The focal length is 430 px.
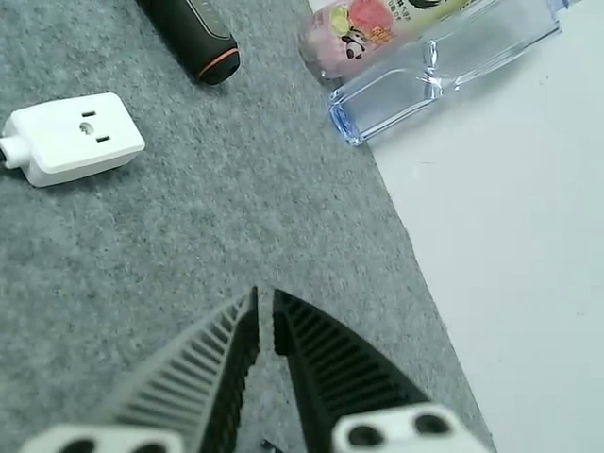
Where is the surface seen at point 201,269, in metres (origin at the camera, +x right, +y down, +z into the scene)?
(-0.054, 0.023, 0.231)

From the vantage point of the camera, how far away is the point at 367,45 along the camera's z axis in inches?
15.89

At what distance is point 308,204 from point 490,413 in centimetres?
32.5

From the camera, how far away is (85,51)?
22.4 centimetres

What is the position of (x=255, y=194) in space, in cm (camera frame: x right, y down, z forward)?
(-3.1, -2.2, 29.3)

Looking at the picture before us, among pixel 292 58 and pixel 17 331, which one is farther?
pixel 292 58

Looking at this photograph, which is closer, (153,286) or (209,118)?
(153,286)

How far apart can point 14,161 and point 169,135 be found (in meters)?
0.10

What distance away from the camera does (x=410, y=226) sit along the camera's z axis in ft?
1.58

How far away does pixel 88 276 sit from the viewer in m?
0.18

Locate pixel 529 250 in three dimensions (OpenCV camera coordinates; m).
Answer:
(0.227, 0.023, 0.423)

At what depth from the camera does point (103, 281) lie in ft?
0.61

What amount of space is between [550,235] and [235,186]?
0.32 metres

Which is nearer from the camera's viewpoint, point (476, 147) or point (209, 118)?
point (209, 118)

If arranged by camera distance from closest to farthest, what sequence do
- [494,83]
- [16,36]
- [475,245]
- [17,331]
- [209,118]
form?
[17,331] < [16,36] < [209,118] < [494,83] < [475,245]

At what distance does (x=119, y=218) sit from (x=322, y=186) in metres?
0.20

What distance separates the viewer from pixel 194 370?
90mm

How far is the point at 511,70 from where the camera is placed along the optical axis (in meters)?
0.41

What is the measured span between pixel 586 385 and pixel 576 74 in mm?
295

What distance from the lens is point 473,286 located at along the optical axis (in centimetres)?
45.7

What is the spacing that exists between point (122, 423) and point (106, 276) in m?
0.13

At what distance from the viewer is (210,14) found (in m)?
0.27

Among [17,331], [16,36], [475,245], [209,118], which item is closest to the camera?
[17,331]
